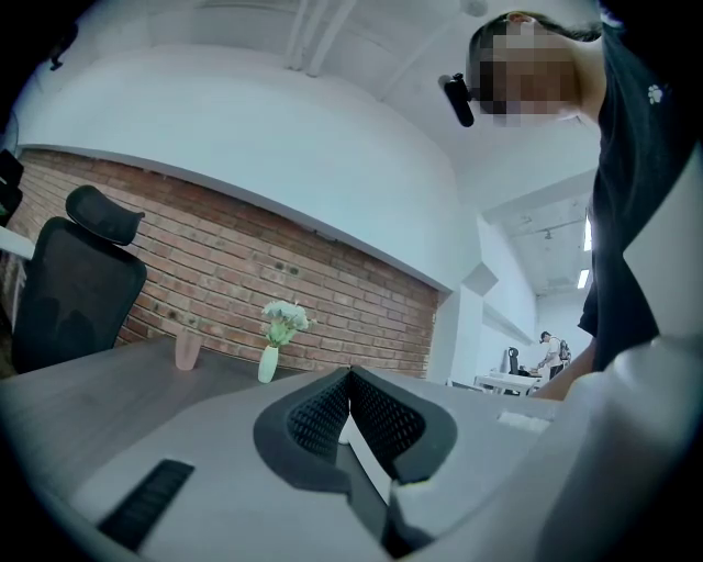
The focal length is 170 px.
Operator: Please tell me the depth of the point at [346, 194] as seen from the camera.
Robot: 31.9 in
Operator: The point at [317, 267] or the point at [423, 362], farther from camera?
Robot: the point at [423, 362]
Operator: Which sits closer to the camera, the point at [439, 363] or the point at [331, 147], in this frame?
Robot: the point at [331, 147]
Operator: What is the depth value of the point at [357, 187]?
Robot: 33.5 in
